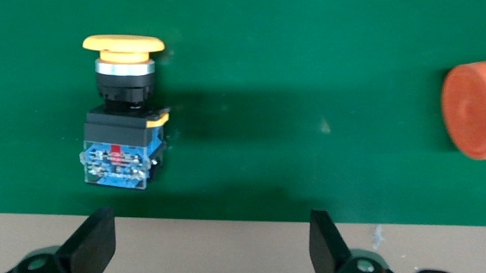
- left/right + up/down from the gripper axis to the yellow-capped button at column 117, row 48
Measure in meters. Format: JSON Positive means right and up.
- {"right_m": -0.048, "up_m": 0.083}
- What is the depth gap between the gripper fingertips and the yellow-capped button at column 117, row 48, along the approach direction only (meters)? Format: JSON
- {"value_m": 0.010}
